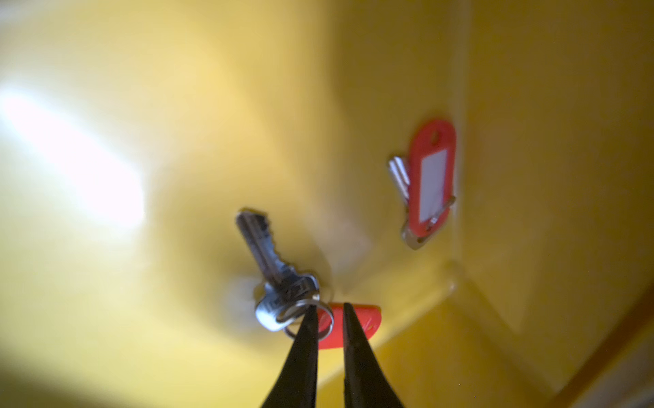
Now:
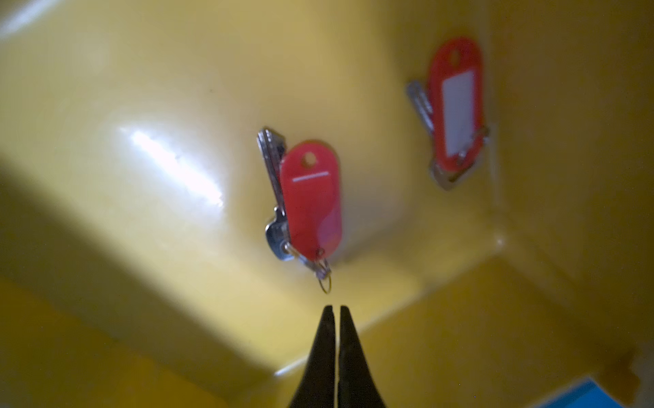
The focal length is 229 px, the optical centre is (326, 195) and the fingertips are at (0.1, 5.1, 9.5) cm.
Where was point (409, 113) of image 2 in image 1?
[388, 182]
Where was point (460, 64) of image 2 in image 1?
[437, 144]
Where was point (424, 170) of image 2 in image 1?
[397, 231]
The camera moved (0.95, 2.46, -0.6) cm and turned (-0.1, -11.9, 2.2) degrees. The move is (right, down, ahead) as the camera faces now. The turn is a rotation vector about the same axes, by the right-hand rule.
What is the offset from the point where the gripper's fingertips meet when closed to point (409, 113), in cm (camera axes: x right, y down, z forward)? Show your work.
Match in image 1: (388, 182)
Lens distortion: small
With the camera's turn undone = (388, 182) rotated by (0.1, 11.9, -2.2) degrees = (442, 177)
Parallax in y = 177 - 113 = 64 px
Pixels from centre = 177 - 195 = -18 px
Depth = (focal length * move down - pixels from centre * move ahead) / parallax = (229 * 2.46 - (-18) * (-0.6)) / 64 = (563.34 - 10.8) / 64 = 552.54 / 64 = 8.6 cm
Right of the camera ≈ 3.1 cm
Down from the camera ≈ -2.9 cm
Offset = (right, down, depth) - fingertips = (3.1, -2.9, 8.6) - (0.1, 5.1, 9.5) = (3.0, -8.0, -0.9) cm
Between the fingers? no
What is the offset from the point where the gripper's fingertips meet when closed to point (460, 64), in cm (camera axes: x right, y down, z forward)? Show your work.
Match in image 1: (437, 144)
Lens distortion: small
With the camera's turn undone = (437, 144) rotated by (0.1, 11.9, -2.2) degrees = (501, 131)
Parallax in y = 131 - 64 = 67 px
Pixels from centre = 131 - 195 = -64 px
Depth = (focal length * move down - pixels from centre * move ahead) / parallax = (229 * 2.46 - (-64) * (-0.6)) / 67 = (563.34 - 38.4) / 67 = 524.94 / 67 = 7.8 cm
Right of the camera ≈ 4.6 cm
Down from the camera ≈ -4.2 cm
Offset = (right, down, depth) - fingertips = (4.6, -4.2, 7.8) - (0.1, 5.1, 9.5) = (4.5, -9.3, -1.7) cm
Between the fingers? no
